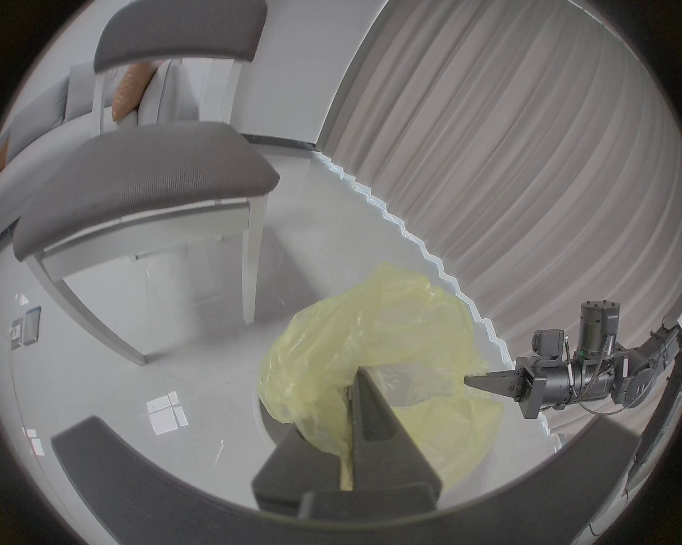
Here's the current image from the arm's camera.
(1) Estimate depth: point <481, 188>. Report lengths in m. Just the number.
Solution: 0.874
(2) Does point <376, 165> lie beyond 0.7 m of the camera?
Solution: yes
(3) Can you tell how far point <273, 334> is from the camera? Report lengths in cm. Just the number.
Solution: 51.0
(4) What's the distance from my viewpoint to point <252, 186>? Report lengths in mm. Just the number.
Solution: 188
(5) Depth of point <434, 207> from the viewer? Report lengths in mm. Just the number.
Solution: 1135
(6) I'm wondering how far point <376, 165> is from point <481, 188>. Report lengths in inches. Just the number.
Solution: 33.0
